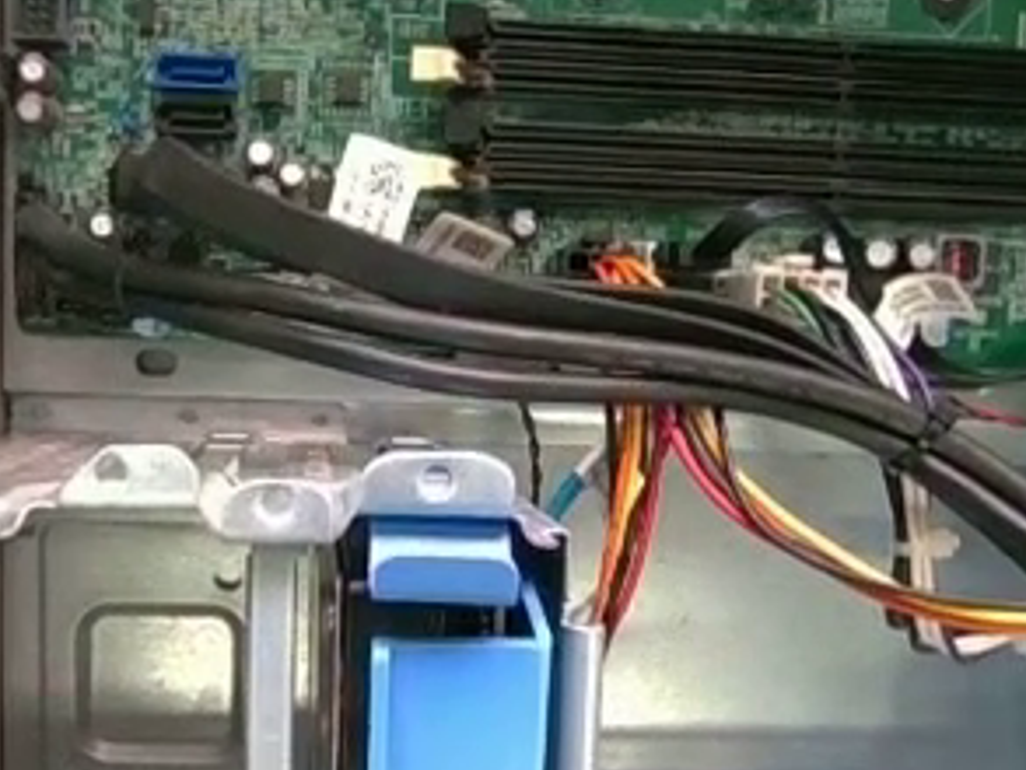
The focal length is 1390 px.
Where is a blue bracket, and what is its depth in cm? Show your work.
Location: (463, 708)
Edges: (374, 690), (549, 692)
Span in pixels = √((549 - 374)² + (692 - 690)²) = 175 px
Physical span ≈ 2.0 cm
Depth = focal length × physical span / span in pixels = 1390 × 2.0 / 175 = 15.9 cm
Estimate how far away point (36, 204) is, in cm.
27.0
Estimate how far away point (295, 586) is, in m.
0.16
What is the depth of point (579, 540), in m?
0.25
